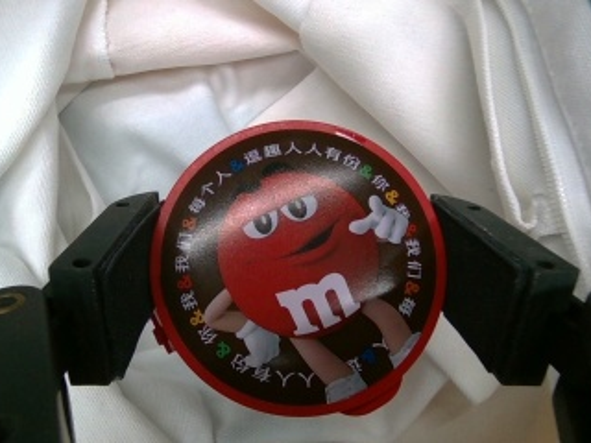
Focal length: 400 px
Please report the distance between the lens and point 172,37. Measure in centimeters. 17.7 cm, roughly.
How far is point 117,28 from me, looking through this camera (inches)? The camera is 6.8 in from point 117,28.
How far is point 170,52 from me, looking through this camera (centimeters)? 17.9 cm from the camera.
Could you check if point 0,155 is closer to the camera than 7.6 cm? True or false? false
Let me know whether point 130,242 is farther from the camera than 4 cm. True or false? true
